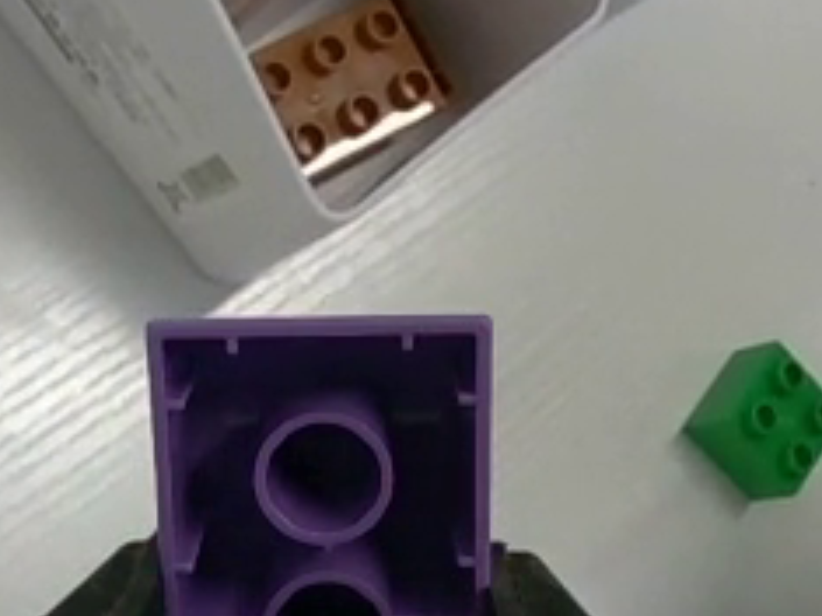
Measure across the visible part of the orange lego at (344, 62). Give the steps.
Real size: about 3.3 cm
Opposite edges: (322, 17), (385, 143)
Size in the image = sqrt((385 - 322)^2 + (143 - 17)^2) = 141 px
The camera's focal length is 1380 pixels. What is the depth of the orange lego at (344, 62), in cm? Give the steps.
Depth = focal length * real size / size in the image = 1380 * 3.3 / 141 = 32.3 cm
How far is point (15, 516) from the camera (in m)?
0.31
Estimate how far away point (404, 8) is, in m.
0.34
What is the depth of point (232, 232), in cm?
30.5
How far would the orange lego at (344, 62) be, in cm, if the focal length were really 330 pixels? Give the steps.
Depth = focal length * real size / size in the image = 330 * 3.3 / 141 = 7.7 cm
